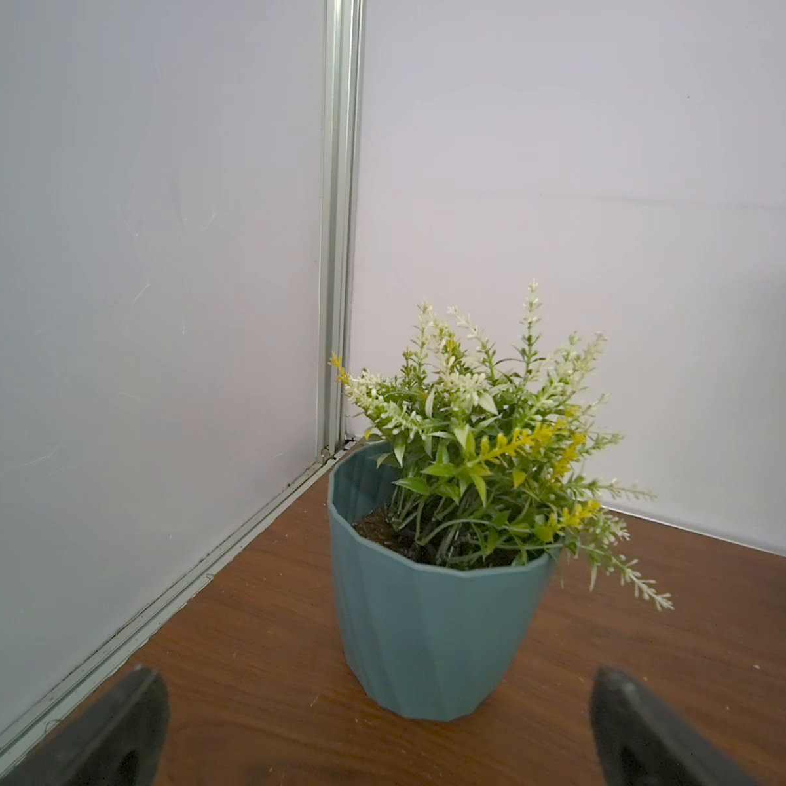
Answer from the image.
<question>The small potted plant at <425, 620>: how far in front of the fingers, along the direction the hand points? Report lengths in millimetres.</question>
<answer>88 millimetres</answer>
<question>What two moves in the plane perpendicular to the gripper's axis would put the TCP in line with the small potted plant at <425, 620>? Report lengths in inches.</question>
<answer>1.0 inches right, 3.4 inches down</answer>
